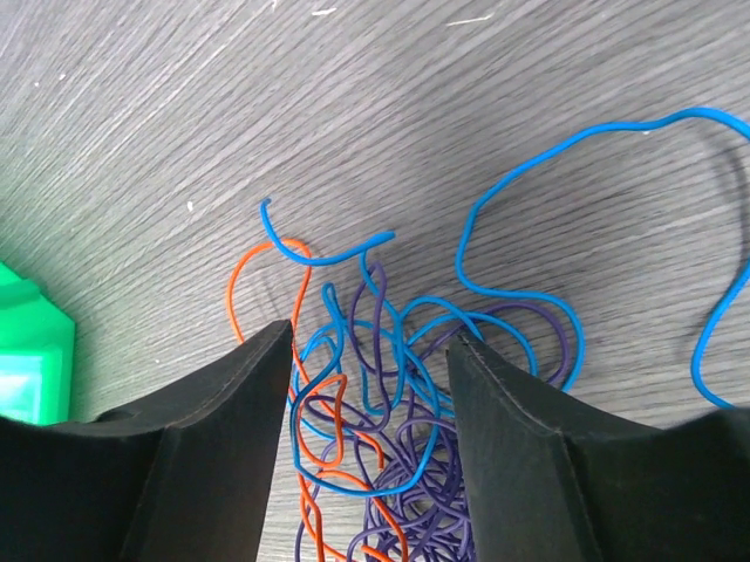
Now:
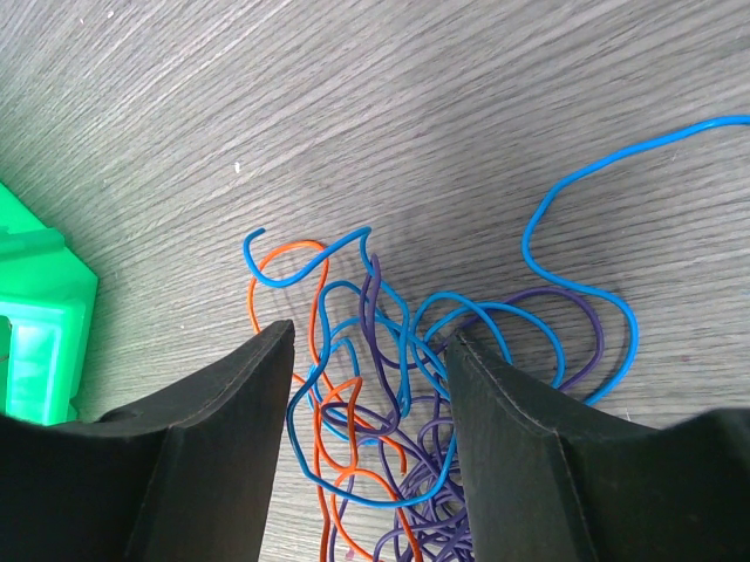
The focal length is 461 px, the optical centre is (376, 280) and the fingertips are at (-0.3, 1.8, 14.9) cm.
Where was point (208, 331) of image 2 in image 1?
[181, 363]
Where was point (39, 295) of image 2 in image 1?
[17, 345]
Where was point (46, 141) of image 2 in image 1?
[14, 197]
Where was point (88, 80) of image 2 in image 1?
[48, 137]
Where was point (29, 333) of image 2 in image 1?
[10, 381]
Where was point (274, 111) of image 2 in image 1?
[218, 151]
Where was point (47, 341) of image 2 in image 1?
[28, 388]
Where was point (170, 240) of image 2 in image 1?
[137, 280]
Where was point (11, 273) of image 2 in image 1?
out of view
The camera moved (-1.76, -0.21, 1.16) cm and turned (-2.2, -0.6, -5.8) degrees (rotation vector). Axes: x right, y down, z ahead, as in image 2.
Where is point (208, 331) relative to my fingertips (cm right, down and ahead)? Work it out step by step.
In image 1: (181, 363)
Lens distortion: small
Without the rotation = (181, 363) rotated by (2.2, 0.6, 5.8) degrees = (181, 325)
Shift in x = 181 - 208 = -27 px
Pixels from centre = 181 - 376 = -195 px
Depth = (focal length * move right - pixels from centre * move ahead) / shift = (461 * (-1.76) - (-195) * 1.16) / (-27) = (-811.36 - (-226.2)) / (-27) = -585.16 / (-27) = 21.7 cm
Right of the camera = (x - centre x) * depth / focal length = (208 - 376) * 21.7 / 461 = -7.9 cm
Down from the camera = (y - centre y) * depth / focal length = (331 - 280) * 21.7 / 461 = 2.4 cm
From the fingertips = (right, down, depth) - fingertips = (-7.9, 2.4, 21.7) - (-0.3, 1.8, 14.9) = (-7.6, 0.6, 6.8) cm
Between the fingers? no
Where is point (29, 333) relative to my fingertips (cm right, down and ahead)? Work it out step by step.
In image 1: (10, 381)
Lens distortion: small, but there's too little parallax to triangulate reliably
Depth by eye: about 21.9 cm
Right of the camera: about -16.7 cm
Down from the camera: about 2.5 cm
From the fingertips = (right, down, depth) - fingertips = (-16.7, 2.5, 21.9) - (-0.3, 1.8, 14.9) = (-16.4, 0.7, 7.0) cm
Between the fingers? no
